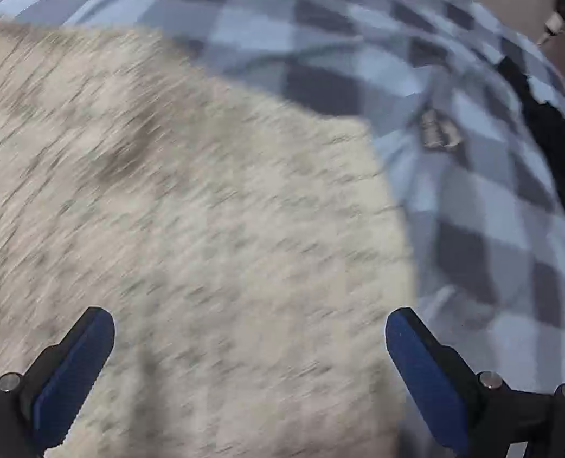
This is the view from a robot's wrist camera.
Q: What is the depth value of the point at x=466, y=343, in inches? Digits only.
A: 8.3
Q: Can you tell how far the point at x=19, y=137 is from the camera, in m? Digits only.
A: 0.163
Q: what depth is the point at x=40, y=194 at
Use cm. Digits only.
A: 15.7
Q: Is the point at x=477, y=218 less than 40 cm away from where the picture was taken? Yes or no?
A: yes
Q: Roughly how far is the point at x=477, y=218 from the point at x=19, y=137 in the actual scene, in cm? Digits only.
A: 36.4
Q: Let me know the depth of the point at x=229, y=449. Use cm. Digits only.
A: 14.1
